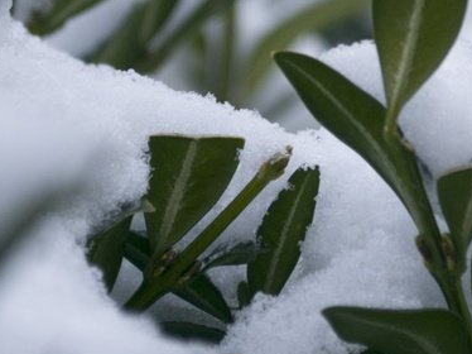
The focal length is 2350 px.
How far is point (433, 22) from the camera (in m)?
0.215
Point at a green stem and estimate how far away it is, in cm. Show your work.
Position in the image: (205, 238)
Opposite edges: (131, 312), (289, 149)
Apparent size = sqrt((289 - 131)^2 + (312 - 149)^2) = 227 px
Real size ≈ 2.1 cm
Distance from the camera = focal length * real size / apparent size = 2350 * 2.1 / 227 = 21.7 cm
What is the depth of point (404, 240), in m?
0.224
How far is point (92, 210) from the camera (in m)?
0.215
